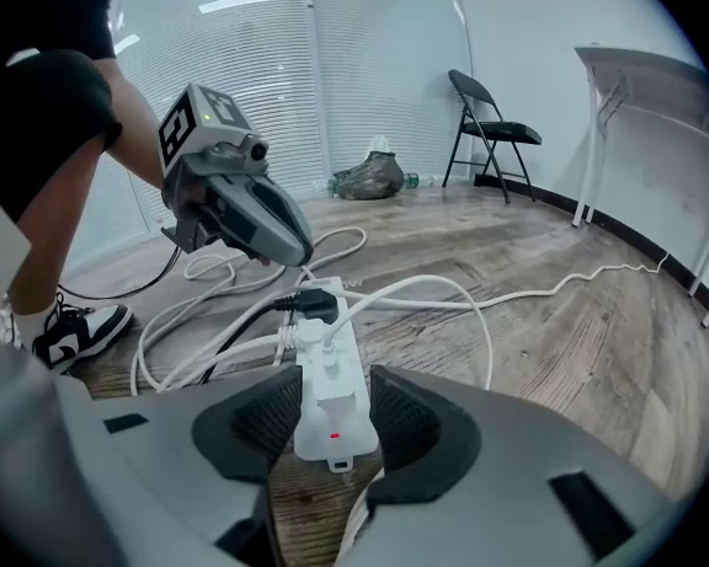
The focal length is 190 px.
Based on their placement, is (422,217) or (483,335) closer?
(483,335)

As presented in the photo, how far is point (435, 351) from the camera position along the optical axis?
18.7cm

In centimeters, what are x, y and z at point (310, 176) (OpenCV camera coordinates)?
(-23.2, -58.4, 90.0)

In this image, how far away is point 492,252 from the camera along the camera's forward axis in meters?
0.351

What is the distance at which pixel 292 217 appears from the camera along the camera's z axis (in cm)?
16.6

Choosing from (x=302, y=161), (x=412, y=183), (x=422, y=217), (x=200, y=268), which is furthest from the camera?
(x=412, y=183)

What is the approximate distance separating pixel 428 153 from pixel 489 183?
2.211 ft

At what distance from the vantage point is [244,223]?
129mm

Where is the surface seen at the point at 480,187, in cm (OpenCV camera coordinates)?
(98.8, -71.9, 119.3)

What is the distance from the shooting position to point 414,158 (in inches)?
40.40

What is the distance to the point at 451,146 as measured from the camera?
3.427ft

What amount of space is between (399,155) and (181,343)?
4.243ft

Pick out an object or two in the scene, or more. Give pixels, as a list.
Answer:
- white plugs (328, 349)
- red light (335, 434)
- power strip (337, 394)

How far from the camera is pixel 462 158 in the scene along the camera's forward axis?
1.118 m

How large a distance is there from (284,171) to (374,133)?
0.558 meters

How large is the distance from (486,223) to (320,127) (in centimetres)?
89.5

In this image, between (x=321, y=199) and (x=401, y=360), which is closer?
(x=401, y=360)

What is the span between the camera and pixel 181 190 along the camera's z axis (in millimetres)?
110
